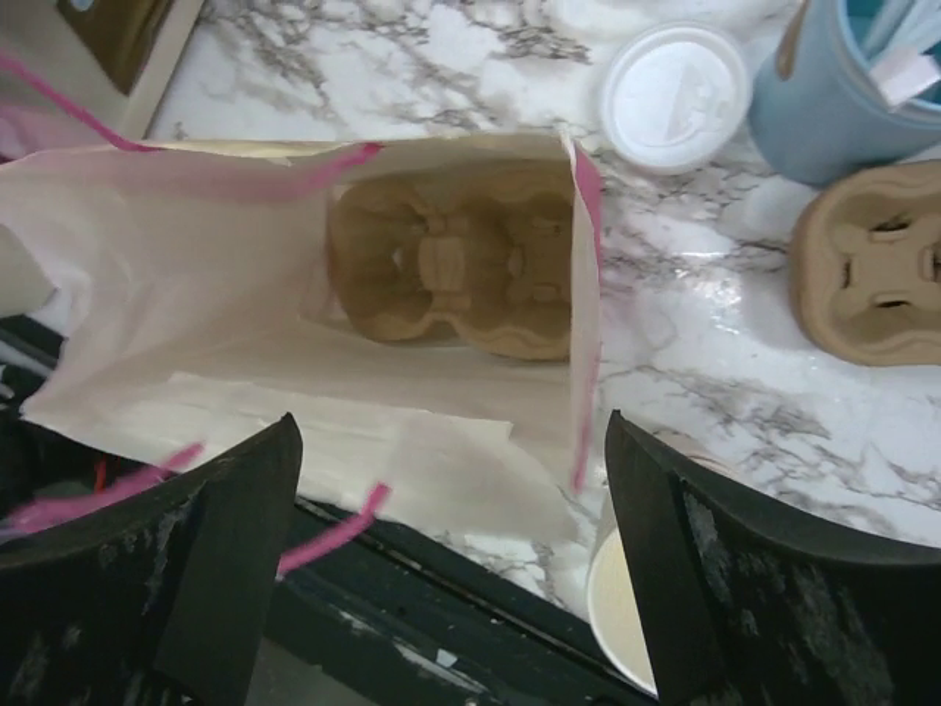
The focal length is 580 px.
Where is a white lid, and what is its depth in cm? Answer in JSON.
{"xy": [678, 87], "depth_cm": 37.1}
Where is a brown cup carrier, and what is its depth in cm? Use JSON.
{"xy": [868, 241], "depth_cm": 33.7}
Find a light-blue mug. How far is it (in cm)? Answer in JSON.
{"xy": [821, 124], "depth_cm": 29.6}
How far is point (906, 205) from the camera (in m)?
0.308
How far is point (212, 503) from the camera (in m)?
0.099
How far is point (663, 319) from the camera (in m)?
0.410
